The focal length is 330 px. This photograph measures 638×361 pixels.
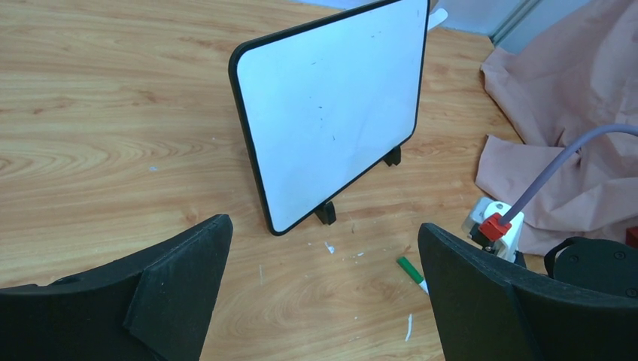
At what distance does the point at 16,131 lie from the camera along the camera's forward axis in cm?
33.9

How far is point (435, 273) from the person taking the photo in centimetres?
12.1

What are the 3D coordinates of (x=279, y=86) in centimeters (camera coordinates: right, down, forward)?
(-4.0, -8.5, 28.5)

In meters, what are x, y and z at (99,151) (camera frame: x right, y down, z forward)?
(-0.252, -0.036, 0.360)

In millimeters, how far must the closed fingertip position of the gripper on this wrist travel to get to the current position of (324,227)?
274

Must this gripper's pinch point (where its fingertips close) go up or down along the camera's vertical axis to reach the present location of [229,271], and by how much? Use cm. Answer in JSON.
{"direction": "down", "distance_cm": 7.7}

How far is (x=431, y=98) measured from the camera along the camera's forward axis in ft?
2.085

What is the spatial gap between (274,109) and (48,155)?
10.04 inches

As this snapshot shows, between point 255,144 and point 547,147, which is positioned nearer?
point 255,144

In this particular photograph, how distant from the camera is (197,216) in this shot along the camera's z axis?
369mm

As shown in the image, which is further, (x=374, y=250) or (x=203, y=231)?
(x=374, y=250)

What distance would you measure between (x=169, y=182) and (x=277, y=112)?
0.170 metres

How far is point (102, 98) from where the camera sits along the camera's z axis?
1.279ft

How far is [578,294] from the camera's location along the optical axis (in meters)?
0.068

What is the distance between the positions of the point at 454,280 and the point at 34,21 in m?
0.555

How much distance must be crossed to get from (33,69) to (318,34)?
0.344m

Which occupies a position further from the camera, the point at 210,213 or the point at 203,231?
the point at 210,213

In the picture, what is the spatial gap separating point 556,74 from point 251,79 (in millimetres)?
695

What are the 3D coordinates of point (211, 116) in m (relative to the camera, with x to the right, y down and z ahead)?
(-0.152, -0.091, 0.434)

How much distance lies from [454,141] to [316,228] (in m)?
0.342

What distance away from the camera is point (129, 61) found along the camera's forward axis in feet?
1.399

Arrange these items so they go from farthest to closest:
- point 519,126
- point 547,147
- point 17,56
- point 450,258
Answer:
point 519,126 > point 547,147 > point 17,56 > point 450,258

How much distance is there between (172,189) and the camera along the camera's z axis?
371mm

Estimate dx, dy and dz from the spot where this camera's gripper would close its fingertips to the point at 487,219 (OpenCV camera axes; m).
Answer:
(0.154, 0.015, 0.155)

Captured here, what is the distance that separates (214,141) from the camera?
420 mm

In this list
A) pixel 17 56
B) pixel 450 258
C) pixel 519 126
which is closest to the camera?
pixel 450 258

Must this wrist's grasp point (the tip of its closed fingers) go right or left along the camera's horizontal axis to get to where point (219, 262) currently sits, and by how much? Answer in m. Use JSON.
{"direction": "left", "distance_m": 0.043}
